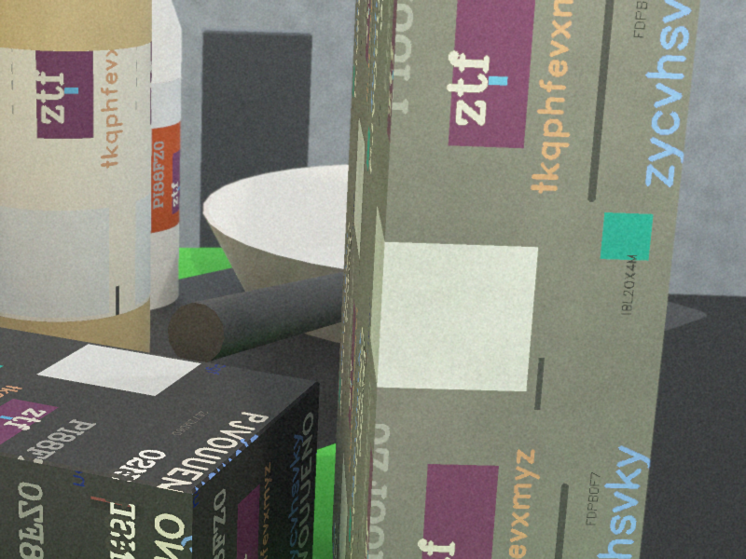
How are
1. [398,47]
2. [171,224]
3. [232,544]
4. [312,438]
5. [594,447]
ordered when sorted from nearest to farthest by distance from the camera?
[398,47] < [594,447] < [232,544] < [312,438] < [171,224]

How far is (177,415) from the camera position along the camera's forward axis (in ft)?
1.497

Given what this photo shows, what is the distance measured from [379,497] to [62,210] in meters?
0.319

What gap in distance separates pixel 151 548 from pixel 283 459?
66 mm

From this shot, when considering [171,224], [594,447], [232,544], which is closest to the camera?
[594,447]

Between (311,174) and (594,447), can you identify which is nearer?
(594,447)

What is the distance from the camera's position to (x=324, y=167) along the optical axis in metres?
0.890

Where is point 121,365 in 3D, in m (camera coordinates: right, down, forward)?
(-0.083, 0.028, 0.495)

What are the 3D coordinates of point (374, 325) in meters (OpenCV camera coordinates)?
(0.000, 0.010, 0.323)

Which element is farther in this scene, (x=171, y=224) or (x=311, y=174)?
(x=311, y=174)

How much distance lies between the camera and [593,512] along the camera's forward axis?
317mm

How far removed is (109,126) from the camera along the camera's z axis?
0.598 m

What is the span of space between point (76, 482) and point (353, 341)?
0.283ft

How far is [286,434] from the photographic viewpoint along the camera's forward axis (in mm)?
468

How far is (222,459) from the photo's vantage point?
426 mm

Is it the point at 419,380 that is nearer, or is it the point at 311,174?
the point at 419,380

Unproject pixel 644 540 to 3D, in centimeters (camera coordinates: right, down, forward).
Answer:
(47.6, 45.8, 263.8)

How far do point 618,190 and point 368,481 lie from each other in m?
0.083

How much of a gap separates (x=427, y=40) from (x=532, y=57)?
2.1 centimetres

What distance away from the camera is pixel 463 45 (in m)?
0.287

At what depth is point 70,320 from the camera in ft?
2.010

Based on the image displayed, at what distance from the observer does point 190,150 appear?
3.919m

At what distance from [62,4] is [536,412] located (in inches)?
13.14
